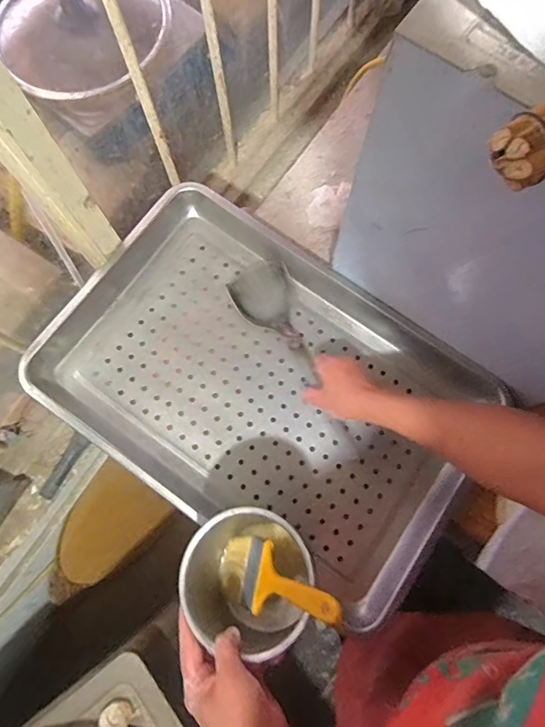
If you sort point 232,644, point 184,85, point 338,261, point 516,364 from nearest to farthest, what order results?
point 232,644 < point 516,364 < point 338,261 < point 184,85

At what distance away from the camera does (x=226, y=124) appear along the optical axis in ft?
2.77

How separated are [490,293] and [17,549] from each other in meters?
0.88

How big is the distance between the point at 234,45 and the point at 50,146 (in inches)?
19.71

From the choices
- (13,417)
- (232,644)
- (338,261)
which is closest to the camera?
(232,644)

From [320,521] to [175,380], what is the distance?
288 millimetres

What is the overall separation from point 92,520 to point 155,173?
0.76 meters

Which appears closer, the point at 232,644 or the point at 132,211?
the point at 232,644

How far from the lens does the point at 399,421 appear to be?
51.9 cm

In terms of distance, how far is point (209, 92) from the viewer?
824 mm

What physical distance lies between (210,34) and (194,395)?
0.51 m

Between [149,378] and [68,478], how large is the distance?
1.015ft

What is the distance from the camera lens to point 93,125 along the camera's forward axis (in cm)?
83.3

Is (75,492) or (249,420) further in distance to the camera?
(75,492)

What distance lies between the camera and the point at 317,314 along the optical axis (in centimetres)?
72.6

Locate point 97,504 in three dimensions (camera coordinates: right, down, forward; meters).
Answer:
(-0.398, 0.320, 1.078)

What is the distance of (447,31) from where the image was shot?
0.34 m

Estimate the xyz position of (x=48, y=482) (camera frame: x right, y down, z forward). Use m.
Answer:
(-0.400, 0.212, 0.846)

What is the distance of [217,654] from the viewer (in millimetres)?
442

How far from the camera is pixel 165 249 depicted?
29.19 inches

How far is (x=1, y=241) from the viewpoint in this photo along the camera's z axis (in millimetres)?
935

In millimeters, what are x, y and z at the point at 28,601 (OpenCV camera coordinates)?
(-571, 558, 1111)

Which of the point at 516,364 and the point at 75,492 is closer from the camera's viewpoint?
the point at 516,364
